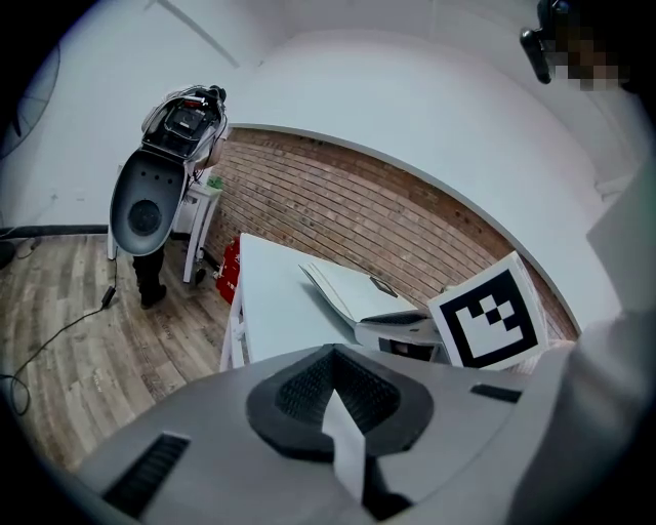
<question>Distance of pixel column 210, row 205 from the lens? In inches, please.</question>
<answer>48.8</answer>
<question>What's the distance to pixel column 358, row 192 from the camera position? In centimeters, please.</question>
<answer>95.4</answer>
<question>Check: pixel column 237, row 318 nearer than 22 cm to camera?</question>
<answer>No.</answer>
